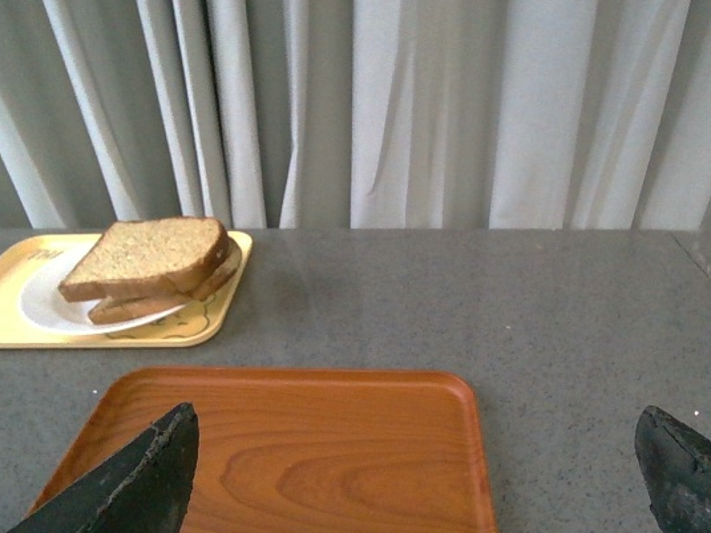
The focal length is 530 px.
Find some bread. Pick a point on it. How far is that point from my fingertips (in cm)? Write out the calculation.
Where the fingertips would meet: at (415, 420), depth ~ 10.0 cm
Bread: at (150, 258), depth ~ 50.0 cm
Ahead = object depth - fingertip depth = 50.0 - 10.0 = 40.0 cm
Right of the fingertips ~ -21.9 cm
Down from the fingertips ~ -6.3 cm
Distance = sqrt(ahead**2 + right**2 + down**2) = sqrt(40.0**2 + (-21.9)**2 + (-6.3)**2) = 46.0 cm
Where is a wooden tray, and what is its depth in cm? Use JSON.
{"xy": [339, 500], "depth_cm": 36.2}
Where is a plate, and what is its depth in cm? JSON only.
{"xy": [44, 309], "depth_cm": 52.8}
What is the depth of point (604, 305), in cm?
55.5
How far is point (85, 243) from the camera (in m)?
0.68
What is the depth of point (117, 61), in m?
0.62
